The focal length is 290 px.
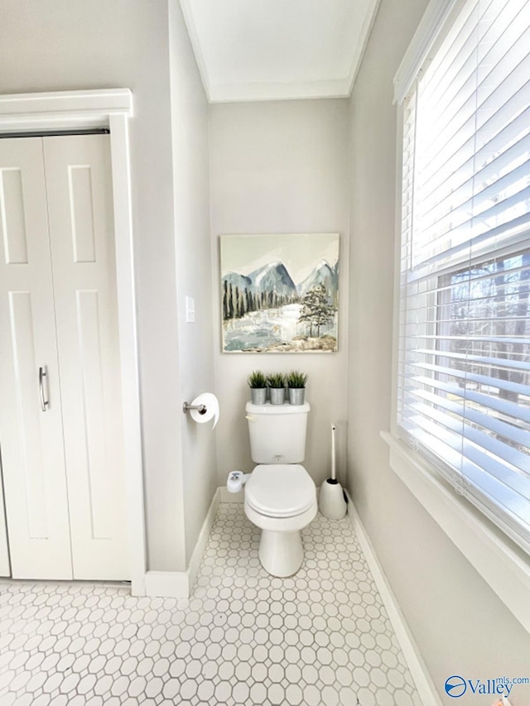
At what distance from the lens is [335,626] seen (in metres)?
1.18

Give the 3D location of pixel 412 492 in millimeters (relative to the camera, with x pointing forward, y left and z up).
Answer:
(1008, -509, -482)

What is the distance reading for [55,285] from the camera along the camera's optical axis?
127 centimetres

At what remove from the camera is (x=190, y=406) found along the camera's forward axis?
52.8 inches

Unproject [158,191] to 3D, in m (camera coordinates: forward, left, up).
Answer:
(1.20, 0.43, 0.66)

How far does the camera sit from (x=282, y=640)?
1134mm

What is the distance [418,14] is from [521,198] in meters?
0.89

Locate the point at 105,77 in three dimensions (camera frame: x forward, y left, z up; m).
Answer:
(1.17, 0.64, 1.11)

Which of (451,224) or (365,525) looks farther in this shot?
(365,525)

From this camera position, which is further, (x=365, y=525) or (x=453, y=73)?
(x=365, y=525)

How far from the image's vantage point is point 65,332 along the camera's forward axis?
1.29 m

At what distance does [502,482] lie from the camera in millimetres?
647

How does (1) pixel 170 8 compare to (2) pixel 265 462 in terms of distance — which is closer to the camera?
(1) pixel 170 8

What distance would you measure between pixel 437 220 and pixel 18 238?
166 centimetres

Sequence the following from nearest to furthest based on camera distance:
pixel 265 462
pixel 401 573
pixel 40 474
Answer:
1. pixel 401 573
2. pixel 40 474
3. pixel 265 462

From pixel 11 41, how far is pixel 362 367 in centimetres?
211

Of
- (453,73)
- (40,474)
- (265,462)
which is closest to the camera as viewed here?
(453,73)

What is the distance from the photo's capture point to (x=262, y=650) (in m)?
1.10

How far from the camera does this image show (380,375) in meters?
1.36

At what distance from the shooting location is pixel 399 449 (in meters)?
1.09

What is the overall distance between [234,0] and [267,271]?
123cm

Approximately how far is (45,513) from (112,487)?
0.36 meters

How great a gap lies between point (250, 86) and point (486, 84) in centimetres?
163
